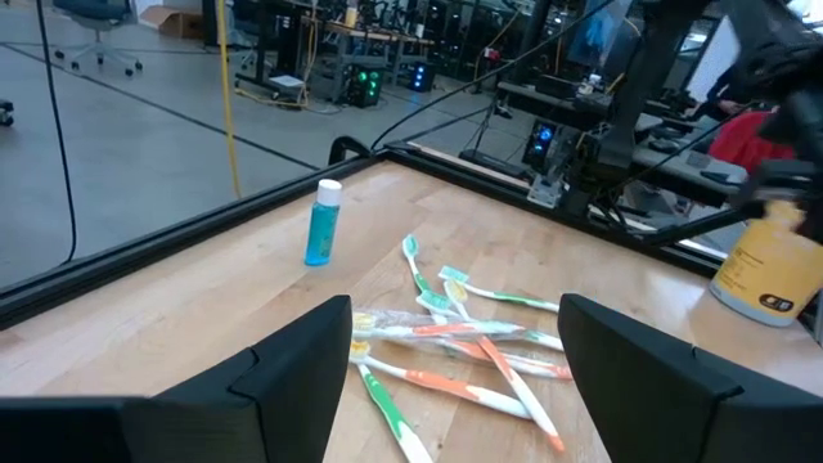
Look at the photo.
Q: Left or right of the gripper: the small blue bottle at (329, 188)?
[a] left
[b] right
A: a
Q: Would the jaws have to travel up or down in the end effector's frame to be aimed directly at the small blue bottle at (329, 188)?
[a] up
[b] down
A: b
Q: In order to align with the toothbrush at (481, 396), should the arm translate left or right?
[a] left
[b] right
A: b
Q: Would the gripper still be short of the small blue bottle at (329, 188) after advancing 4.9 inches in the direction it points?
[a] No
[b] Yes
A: b
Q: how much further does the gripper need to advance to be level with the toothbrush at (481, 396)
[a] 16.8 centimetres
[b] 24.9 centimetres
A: a
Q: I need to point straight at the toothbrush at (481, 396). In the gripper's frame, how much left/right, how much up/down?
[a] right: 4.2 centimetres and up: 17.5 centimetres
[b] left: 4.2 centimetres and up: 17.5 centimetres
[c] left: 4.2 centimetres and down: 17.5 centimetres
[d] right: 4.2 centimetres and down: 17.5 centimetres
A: d
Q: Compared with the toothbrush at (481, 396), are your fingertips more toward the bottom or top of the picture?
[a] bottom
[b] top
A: b
